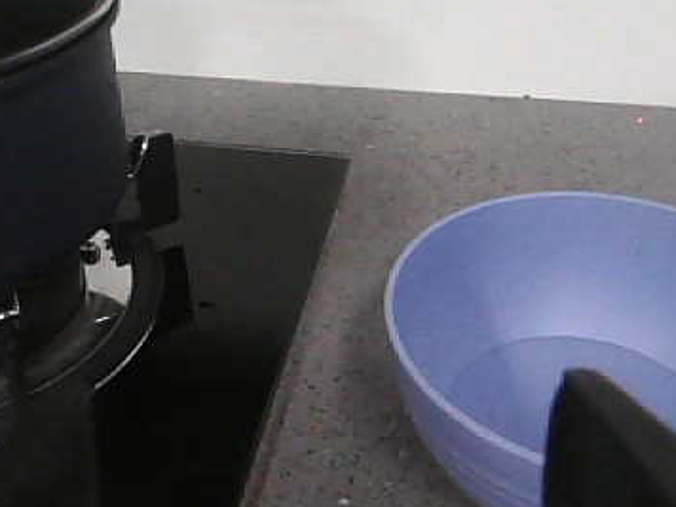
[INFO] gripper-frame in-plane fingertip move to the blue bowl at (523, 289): 82 millimeters to the right and 102 millimeters down
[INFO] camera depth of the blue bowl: 383 millimeters
